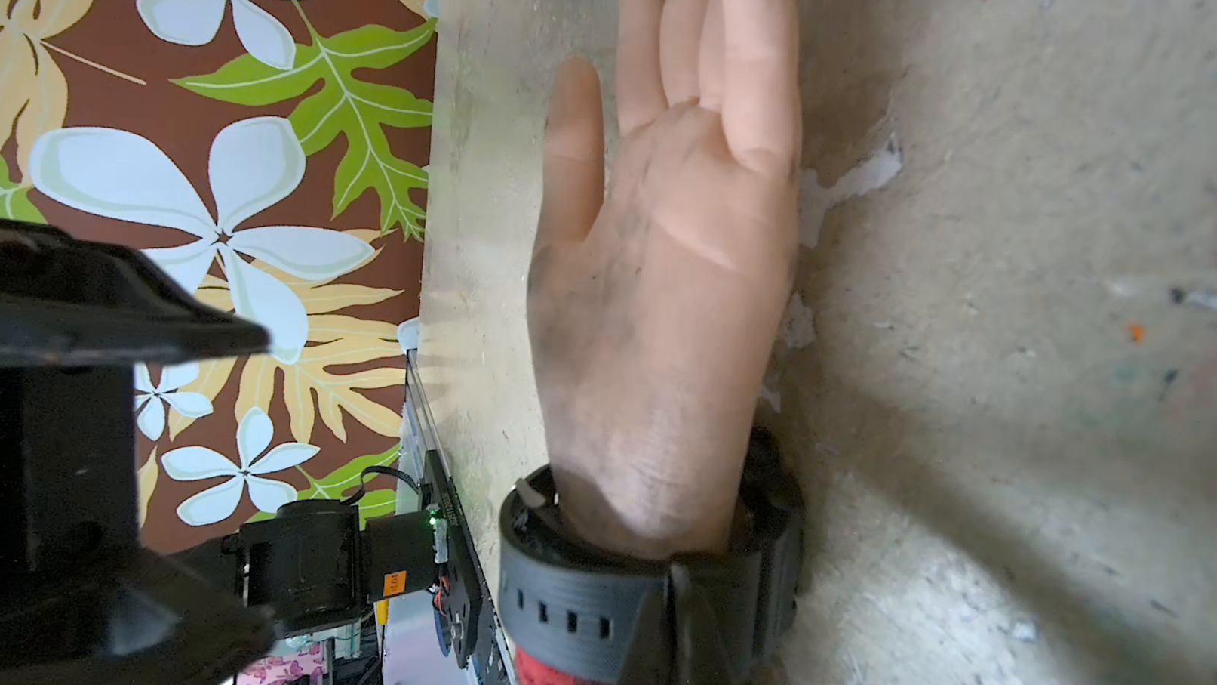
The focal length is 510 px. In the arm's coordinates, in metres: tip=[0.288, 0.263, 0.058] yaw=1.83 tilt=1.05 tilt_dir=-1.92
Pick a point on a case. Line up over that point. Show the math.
Case: pixel (770, 543)
Where the gripper would land: (746, 592)
Error right in the picture: about -0.001 m
Error up in the picture: about 0.007 m
Picture right, in the arm's axes = (cos(yaw), sin(yaw)) = (cos(1.83), sin(1.83)) = (-0.256, 0.967)
Picture up, in the arm's axes = (-sin(yaw), cos(yaw)) = (-0.967, -0.256)
Move = error right * picture right + error up * picture up = -0.001 * (-0.256, 0.967) + 0.007 * (-0.967, -0.256) = (-0.007, -0.003) m
New position = tip + move = (0.288, 0.263) + (-0.007, -0.003) = (0.281, 0.260) m
Distance to move = sqrt((-0.007)^2 + (-0.003)^2) = 0.008 m
Lined up to begin with (within 0.02 m)? 0.008 < 0.02, so yes
